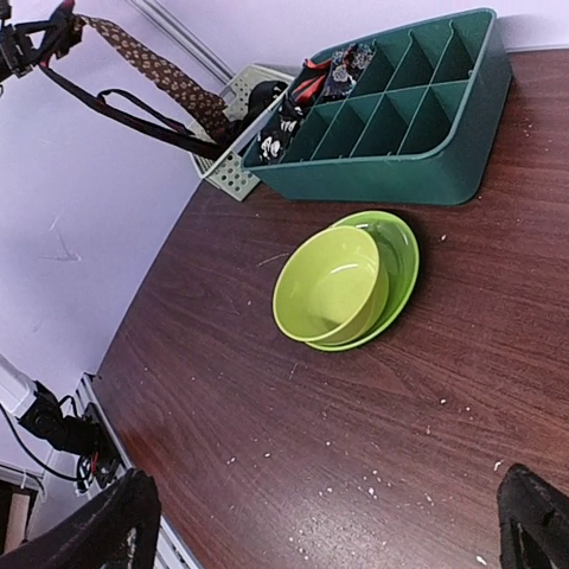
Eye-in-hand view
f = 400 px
<question>To look directly at the dark green compartment tray at pixel <410, 136>, should a person facing the camera head-on turn left or right?</question>
<answer>Left</answer>
<question>Moving sideways at a steady speed, the dark green compartment tray at pixel <410, 136> would exit the picture quickest by heading which way, right or left?</question>
<answer>Right</answer>
